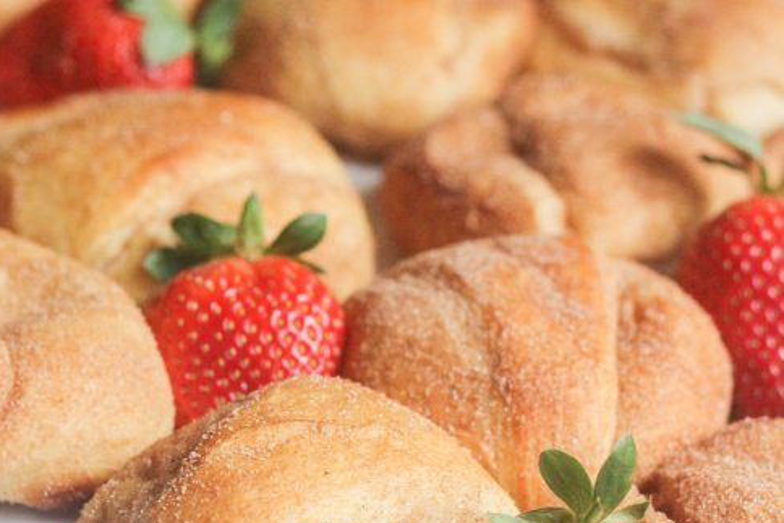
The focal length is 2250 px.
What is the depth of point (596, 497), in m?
0.344
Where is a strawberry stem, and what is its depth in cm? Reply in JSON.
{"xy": [234, 240], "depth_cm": 42.3}
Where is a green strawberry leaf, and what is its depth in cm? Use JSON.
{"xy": [614, 478], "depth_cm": 34.4}
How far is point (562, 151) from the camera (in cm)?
47.5
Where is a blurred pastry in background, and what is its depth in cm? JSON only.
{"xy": [154, 177], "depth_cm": 44.5}
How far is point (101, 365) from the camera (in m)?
0.391
